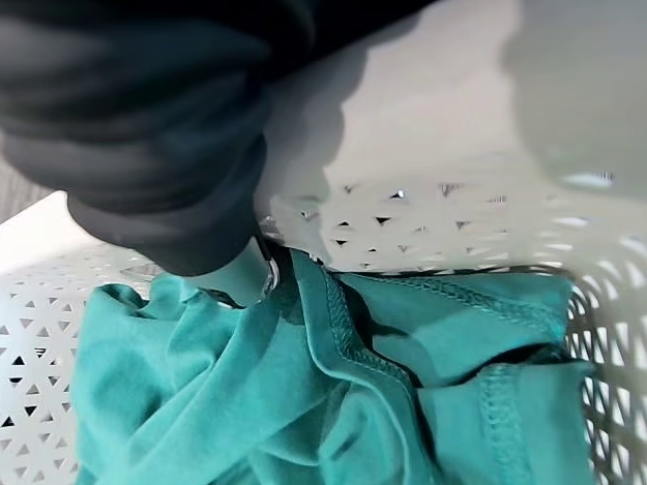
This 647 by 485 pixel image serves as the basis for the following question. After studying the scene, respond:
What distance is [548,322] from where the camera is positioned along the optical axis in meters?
0.104

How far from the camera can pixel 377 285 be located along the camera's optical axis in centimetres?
11.7

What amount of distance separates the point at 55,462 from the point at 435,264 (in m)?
0.247

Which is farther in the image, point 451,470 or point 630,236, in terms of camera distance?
point 451,470

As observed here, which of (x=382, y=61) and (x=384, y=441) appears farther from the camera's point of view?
(x=384, y=441)

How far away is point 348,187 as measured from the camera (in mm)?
71

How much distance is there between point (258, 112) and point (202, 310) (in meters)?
0.087

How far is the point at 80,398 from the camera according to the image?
0.443ft

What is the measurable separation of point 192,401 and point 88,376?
0.217 feet

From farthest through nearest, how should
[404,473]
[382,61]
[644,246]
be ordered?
[404,473] > [644,246] > [382,61]

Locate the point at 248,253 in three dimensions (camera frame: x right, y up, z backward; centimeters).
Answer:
(-2.0, -0.3, -8.6)

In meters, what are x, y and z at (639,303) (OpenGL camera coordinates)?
(0.076, -0.015, -0.080)

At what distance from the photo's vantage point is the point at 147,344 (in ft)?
0.446

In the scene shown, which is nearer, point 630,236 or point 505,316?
point 630,236

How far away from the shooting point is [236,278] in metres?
0.089

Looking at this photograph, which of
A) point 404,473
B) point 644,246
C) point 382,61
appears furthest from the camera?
point 404,473

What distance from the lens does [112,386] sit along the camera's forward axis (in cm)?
13.4

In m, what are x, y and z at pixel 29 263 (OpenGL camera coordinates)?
(-0.127, -0.009, -0.136)

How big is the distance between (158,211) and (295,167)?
0.094 ft

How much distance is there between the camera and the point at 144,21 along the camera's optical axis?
1.64 inches

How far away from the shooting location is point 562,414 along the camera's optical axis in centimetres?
9.4

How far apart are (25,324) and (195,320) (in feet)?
0.496

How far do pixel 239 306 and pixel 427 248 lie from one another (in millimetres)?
60
